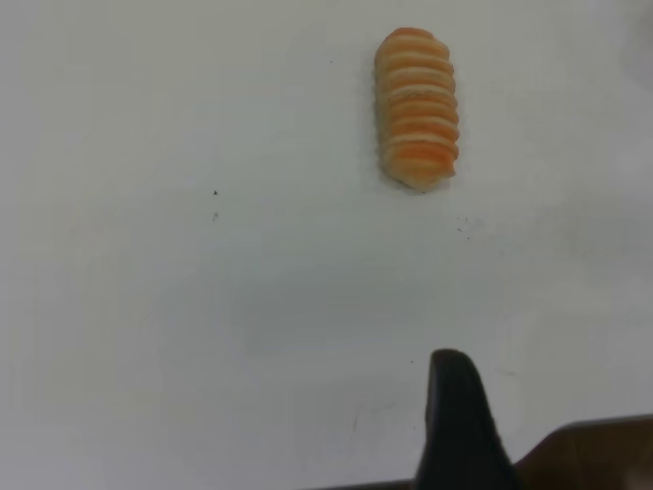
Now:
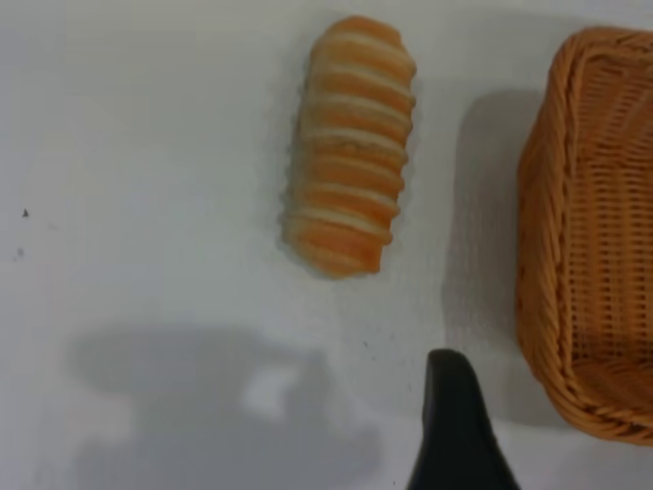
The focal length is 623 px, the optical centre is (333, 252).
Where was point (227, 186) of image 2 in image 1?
[336, 151]
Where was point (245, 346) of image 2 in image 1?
[371, 245]
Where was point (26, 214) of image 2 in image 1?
[215, 193]
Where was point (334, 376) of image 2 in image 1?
[439, 254]
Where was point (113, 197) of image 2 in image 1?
[265, 171]
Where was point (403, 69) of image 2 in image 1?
[439, 50]
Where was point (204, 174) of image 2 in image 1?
[320, 147]
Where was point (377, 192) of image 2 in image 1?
[438, 118]
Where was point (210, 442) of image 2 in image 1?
[360, 307]
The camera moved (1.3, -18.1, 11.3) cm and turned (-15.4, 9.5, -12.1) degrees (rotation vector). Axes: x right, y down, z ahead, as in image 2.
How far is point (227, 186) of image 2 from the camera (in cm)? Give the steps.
In image 1: (336, 151)
Lens distortion: small
Corrected for the turn = (336, 151) rotated by (15.4, -9.5, 12.1) degrees = (270, -43)
Shift in y = -43 - 186 = -229 px
Pixels from centre = -43 - 252 = -295 px
Depth = (focal length · move down - pixels from centre · move ahead) / shift = (623 · (-18.1) - (-295) · 11.3) / (-229) = (-11276.3 - (-3333.5)) / (-229) = -7942.8 / (-229) = 34.7 cm
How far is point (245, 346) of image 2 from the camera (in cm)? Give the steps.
In image 1: (371, 245)
Lens distortion: small
Corrected for the turn = (371, 245) rotated by (15.4, -9.5, 12.1) degrees = (286, 71)
Shift in y = 71 - 346 = -275 px
Pixels from centre = 71 - 252 = -181 px
Depth = (focal length · move down - pixels from centre · move ahead) / shift = (623 · (-18.1) - (-181) · 11.3) / (-275) = (-11276.3 - (-2045.3)) / (-275) = -9231 / (-275) = 33.6 cm
